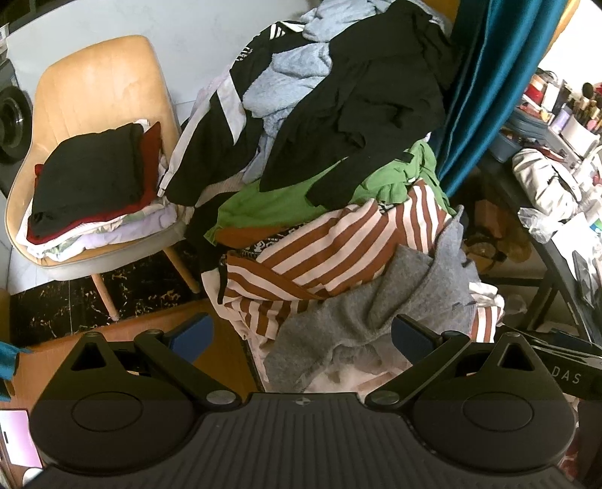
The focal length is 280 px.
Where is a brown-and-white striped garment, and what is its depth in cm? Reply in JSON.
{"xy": [345, 248], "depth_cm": 41.1}
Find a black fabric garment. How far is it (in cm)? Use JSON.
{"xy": [379, 100], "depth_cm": 41.7}
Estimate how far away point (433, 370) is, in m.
0.070
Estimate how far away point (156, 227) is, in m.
0.617
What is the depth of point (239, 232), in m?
0.462
